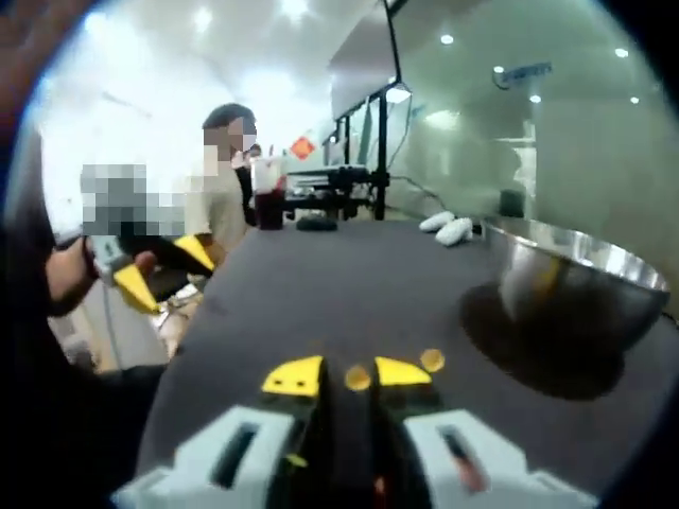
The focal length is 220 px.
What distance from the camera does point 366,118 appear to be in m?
0.66

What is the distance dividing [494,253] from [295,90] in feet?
11.61

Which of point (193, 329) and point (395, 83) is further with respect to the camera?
point (395, 83)

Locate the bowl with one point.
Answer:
(573,285)

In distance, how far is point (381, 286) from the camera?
25.0cm

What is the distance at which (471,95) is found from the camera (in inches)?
22.64

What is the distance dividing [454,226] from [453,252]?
77mm

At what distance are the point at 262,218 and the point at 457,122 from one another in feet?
2.65

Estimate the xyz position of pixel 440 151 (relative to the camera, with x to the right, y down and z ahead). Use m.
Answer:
(0.408, -0.469, 0.848)

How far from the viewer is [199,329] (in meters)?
0.15

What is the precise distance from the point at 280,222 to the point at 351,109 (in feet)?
1.97

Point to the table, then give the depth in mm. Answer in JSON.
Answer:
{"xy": [318, 297], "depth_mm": 223}

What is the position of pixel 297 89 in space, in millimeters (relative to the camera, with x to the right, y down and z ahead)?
(-746, -2450, 2525)

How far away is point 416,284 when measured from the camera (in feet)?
0.84

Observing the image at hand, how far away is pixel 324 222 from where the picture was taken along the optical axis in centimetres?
53.9

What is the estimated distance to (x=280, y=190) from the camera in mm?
518

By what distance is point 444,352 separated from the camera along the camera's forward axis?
14.2 centimetres

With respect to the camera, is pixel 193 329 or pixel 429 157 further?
pixel 429 157

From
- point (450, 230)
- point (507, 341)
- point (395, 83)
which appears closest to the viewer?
point (507, 341)
